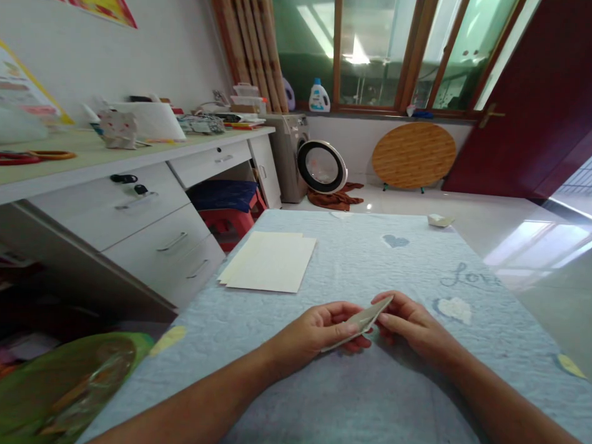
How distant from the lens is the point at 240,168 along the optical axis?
4.015 ft

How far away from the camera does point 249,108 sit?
129.8 centimetres

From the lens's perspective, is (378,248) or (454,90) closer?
(378,248)

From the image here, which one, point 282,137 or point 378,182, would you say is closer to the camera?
point 282,137

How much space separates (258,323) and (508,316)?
43.4cm

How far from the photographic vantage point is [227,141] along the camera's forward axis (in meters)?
0.907

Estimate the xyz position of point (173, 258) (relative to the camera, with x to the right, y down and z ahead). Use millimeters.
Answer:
(-375, 156, 753)

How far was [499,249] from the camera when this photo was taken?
121.70 inches

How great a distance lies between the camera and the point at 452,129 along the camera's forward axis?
148.3 cm

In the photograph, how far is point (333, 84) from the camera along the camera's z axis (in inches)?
65.23

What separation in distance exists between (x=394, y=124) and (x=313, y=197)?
4.040 feet

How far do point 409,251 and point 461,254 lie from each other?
130mm

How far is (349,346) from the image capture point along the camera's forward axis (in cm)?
26.0

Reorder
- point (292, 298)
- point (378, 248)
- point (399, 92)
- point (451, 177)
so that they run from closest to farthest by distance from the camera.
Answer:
point (292, 298), point (378, 248), point (399, 92), point (451, 177)

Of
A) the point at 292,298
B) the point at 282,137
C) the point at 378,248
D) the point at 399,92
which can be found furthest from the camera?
the point at 399,92

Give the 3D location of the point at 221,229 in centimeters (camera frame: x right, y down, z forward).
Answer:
(-49.4, 7.1, 156.3)

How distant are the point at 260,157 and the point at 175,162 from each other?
1.842ft

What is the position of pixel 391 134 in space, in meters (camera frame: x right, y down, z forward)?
(0.897, -1.106, 1.649)

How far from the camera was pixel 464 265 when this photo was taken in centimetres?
37.1

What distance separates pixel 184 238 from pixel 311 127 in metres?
1.730

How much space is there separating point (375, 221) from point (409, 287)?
0.943 ft

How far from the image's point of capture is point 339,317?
0.280 metres
